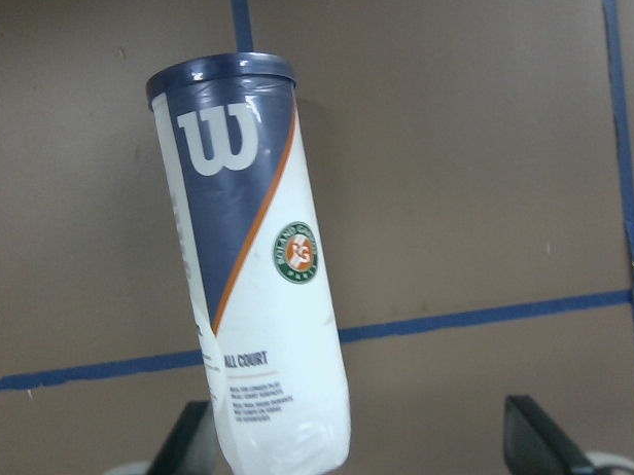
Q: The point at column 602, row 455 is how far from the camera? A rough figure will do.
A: 33 cm
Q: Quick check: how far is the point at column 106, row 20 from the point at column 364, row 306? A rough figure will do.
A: 24 cm
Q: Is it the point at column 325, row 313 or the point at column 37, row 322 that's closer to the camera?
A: the point at column 325, row 313
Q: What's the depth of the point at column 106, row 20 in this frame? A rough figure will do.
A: 30 cm
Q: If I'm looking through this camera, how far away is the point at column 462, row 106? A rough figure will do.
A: 31 cm
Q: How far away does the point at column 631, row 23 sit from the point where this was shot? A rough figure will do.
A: 32 cm
